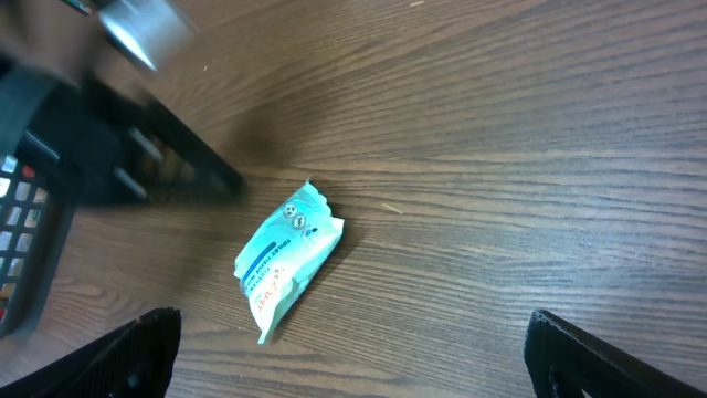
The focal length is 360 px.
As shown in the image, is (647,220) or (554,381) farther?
(647,220)

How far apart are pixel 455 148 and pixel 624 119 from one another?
10.6 cm

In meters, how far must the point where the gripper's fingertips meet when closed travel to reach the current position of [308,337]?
0.224

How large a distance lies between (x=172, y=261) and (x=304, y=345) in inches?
8.39

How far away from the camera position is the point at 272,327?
0.302 meters

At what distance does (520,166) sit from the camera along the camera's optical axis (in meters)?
0.248

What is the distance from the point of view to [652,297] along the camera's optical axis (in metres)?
0.195

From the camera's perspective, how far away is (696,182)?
0.650ft

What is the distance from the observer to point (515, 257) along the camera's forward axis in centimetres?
23.5

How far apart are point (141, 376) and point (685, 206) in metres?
0.264

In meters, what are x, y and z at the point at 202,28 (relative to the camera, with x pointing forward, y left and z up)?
(0.515, 0.214, 0.245)

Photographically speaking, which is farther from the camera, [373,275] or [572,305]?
[373,275]

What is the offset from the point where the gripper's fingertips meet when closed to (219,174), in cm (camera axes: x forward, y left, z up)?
(12.6, 8.1, 4.9)

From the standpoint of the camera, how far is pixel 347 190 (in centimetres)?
31.7

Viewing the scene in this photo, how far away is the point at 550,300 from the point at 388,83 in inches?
8.46

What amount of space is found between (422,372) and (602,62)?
0.243 metres

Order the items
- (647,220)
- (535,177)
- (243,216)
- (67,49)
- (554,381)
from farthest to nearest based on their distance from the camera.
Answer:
(67,49)
(243,216)
(535,177)
(647,220)
(554,381)

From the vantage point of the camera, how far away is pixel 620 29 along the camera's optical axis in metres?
0.237

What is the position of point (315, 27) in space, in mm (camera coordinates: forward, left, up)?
(393, 38, 187)

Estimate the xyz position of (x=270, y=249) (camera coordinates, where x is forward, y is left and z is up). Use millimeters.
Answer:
(300, 67, -44)

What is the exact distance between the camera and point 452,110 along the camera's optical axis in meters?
0.285

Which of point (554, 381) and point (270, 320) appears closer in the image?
point (554, 381)

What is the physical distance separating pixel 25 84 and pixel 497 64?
0.988 ft

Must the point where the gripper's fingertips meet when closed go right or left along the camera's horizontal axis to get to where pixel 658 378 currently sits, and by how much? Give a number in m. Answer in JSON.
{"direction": "right", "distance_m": 0.052}

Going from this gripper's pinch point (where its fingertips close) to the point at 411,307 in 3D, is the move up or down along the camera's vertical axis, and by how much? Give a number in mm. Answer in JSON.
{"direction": "down", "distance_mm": 46}

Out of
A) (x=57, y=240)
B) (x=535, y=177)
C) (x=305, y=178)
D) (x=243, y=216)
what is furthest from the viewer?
(x=57, y=240)

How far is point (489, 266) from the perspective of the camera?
0.242m
